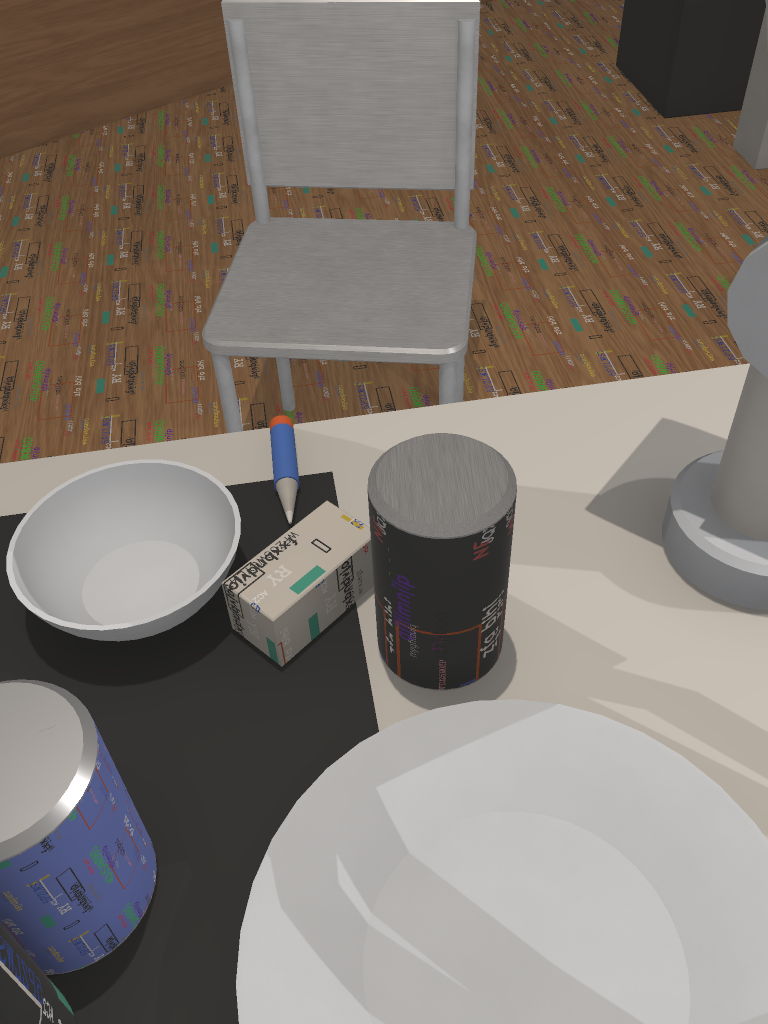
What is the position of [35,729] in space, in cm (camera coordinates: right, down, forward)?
(-12.7, 7.9, 33.7)

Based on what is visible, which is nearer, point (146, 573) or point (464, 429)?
point (146, 573)

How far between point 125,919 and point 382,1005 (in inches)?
4.32

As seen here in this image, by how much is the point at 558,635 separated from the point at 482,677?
5.0cm

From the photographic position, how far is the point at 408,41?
152.1 cm

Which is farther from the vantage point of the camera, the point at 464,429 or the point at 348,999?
the point at 464,429

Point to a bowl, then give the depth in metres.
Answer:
(125, 549), 0.542 metres

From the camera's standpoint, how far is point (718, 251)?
8.253ft

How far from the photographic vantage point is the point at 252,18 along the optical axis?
59.97 inches

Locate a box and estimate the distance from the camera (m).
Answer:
(301, 582), 0.473 m

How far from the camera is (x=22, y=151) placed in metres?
3.111

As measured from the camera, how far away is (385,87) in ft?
5.178

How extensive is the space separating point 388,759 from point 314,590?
95 mm

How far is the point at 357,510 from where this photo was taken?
1.859 ft

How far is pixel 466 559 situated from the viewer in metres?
0.400

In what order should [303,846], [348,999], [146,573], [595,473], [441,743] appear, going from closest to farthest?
[348,999]
[303,846]
[441,743]
[146,573]
[595,473]

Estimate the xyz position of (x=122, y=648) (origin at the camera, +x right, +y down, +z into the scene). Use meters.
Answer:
(-0.140, 0.073, 0.497)

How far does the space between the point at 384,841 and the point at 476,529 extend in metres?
0.145

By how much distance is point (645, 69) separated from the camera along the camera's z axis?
125.84 inches
